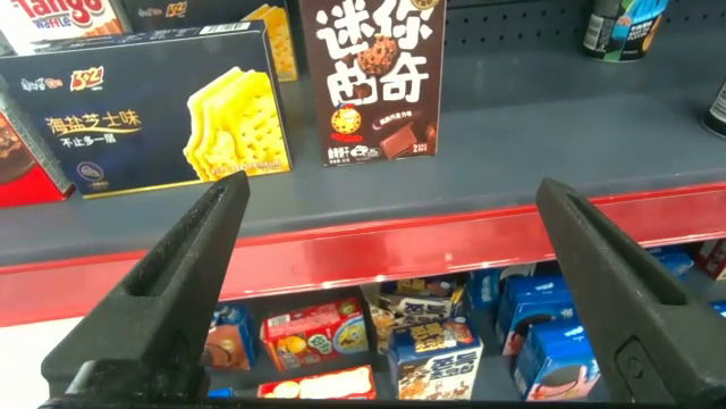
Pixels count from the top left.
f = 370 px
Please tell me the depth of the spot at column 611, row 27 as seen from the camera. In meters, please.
Somewhere near 0.397 meters.
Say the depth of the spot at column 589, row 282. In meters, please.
It's about 0.096 meters away.
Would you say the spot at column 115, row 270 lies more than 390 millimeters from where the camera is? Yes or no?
no
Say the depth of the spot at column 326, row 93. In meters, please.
The depth is 0.251 meters.
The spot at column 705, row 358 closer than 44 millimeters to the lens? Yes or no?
no
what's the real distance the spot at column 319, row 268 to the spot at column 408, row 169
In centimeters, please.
I get 9.9 centimeters.
